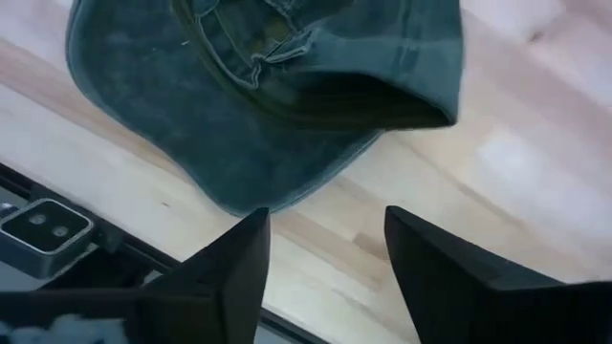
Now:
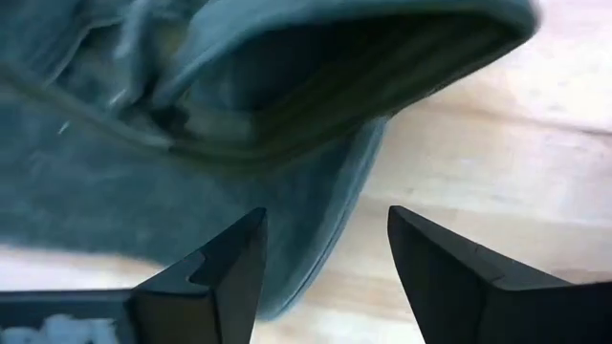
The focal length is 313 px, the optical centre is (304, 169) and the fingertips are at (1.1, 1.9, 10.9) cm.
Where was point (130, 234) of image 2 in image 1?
[169, 129]
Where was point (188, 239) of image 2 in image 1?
[212, 151]
